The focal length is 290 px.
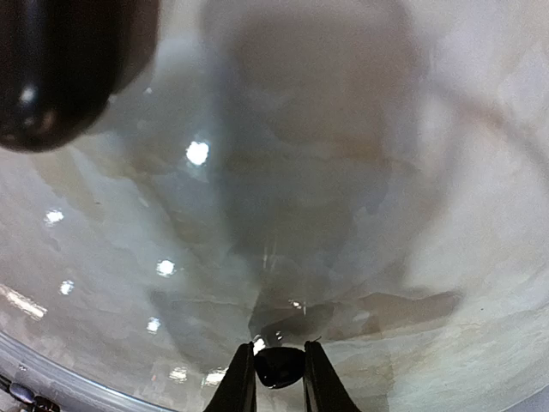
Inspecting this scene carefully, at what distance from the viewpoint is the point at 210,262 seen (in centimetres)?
7.6

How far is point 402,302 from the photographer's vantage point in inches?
3.26

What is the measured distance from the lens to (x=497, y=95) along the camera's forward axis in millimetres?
45

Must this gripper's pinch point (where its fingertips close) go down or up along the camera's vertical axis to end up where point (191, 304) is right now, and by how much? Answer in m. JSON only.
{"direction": "up", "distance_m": 0.021}

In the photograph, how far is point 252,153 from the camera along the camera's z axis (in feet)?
0.187

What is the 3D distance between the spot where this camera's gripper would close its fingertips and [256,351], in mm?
13

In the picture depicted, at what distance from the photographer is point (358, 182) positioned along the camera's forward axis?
0.195 feet

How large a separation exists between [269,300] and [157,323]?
48 mm

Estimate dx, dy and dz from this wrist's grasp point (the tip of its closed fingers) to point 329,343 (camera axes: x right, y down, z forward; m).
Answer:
(0.019, -0.002, 0.005)

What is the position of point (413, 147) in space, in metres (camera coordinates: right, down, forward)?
(0.028, -0.012, 0.054)

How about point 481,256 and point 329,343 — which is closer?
point 481,256

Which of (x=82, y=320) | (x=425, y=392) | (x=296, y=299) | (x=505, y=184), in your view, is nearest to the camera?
(x=505, y=184)

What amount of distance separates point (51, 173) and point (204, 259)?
4.9 cm

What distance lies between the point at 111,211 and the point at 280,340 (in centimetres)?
7.1

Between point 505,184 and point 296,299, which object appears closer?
point 505,184

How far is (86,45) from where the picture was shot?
0.102 ft

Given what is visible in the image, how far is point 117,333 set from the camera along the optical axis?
108mm

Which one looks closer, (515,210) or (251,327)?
(515,210)

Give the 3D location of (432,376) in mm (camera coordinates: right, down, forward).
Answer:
(84, 92, 123)

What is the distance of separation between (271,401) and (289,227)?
0.435 ft

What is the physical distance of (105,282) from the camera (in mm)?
86

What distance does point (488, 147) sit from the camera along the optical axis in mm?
52

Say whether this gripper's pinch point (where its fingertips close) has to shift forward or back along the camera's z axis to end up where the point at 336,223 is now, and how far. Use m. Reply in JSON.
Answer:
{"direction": "back", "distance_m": 0.027}

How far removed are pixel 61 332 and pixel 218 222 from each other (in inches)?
5.35

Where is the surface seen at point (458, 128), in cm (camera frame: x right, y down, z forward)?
(3.7, -1.6, 5.1)

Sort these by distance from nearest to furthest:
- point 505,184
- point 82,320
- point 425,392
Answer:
point 505,184 → point 82,320 → point 425,392

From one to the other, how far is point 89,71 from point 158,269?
60 mm
